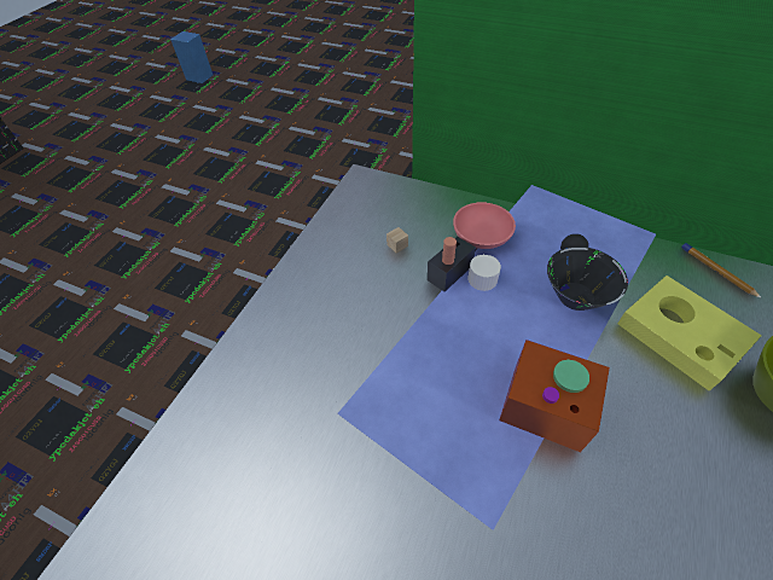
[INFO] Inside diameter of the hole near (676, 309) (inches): 1.7 inches
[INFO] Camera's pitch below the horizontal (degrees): 52°
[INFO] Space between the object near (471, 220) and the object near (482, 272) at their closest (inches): 0.9 inches
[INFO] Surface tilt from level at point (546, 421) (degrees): 90°
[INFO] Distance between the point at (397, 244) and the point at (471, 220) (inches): 5.4 inches
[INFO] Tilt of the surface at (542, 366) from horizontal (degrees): 0°
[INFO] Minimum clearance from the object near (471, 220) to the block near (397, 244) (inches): 2.9 inches
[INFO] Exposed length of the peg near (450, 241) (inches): 1.5 inches
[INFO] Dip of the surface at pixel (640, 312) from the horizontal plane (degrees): 1°
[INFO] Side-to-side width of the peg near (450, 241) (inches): 0.7 inches
